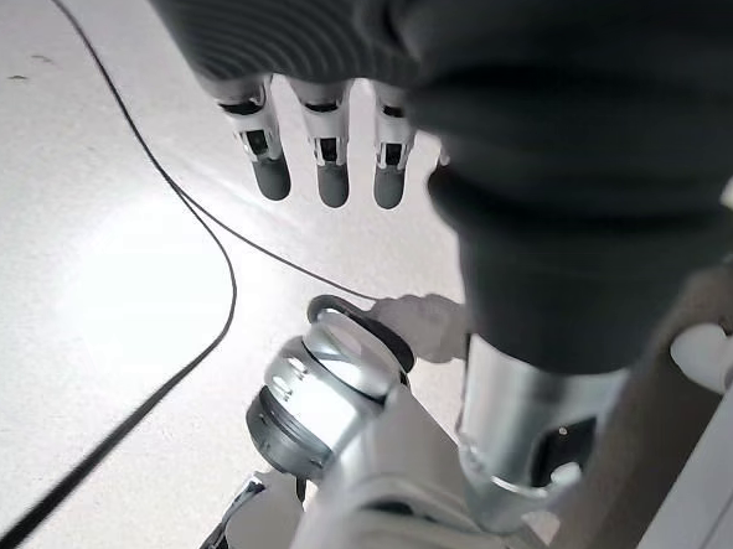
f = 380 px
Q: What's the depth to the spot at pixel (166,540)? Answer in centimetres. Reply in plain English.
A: The spot at pixel (166,540) has a depth from the camera of 56.7 cm.
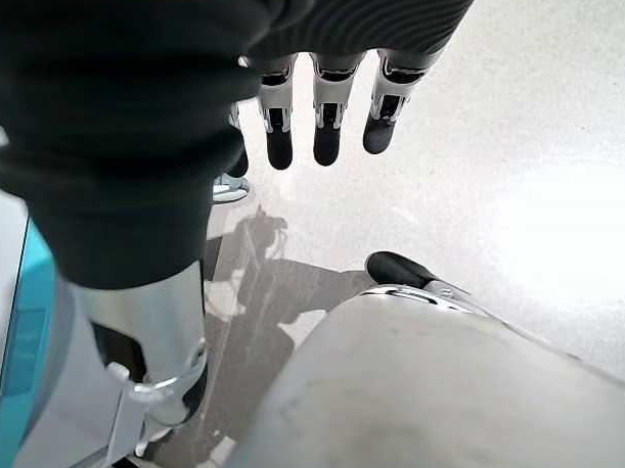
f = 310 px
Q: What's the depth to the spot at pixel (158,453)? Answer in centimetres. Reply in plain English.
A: The spot at pixel (158,453) has a depth from the camera of 79.8 cm.
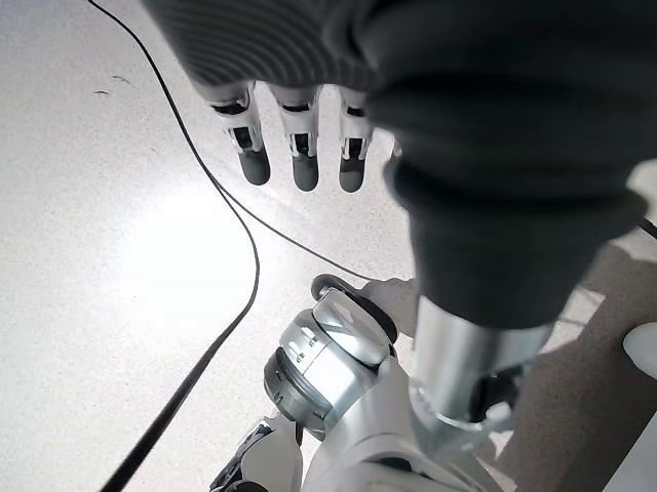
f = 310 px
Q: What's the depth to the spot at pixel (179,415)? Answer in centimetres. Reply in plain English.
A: The spot at pixel (179,415) has a depth from the camera of 63.0 cm.
